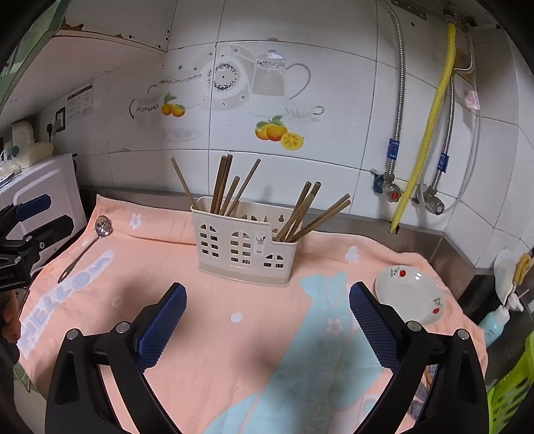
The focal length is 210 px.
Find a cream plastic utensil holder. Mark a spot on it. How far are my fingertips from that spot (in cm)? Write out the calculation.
Where the fingertips would meet: at (267, 283), depth ≈ 12.9 cm
Cream plastic utensil holder: at (236, 247), depth ≈ 36.1 cm
Forward = object depth - fingertip depth = 36.1 - 12.9 = 23.2 cm
Right of the fingertips ≈ -5.4 cm
Down from the fingertips ≈ 0.0 cm
Distance = √(forward² + right² + down²) = √(23.2² + (-5.4)² + 0.0²) = 23.8 cm
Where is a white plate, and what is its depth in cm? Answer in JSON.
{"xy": [401, 286], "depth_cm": 38.9}
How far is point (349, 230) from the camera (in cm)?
44.3
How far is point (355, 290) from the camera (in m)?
0.103
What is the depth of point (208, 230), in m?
0.356
